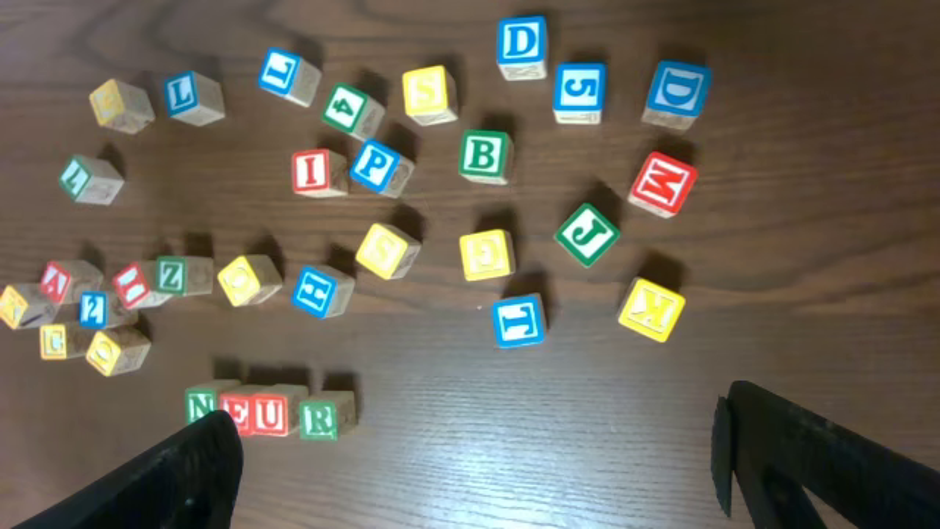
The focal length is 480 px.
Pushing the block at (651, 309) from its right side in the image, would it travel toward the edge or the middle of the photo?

The middle.

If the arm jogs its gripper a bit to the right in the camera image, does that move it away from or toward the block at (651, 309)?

Toward.

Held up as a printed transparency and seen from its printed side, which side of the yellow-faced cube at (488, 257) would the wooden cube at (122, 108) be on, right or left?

Left.

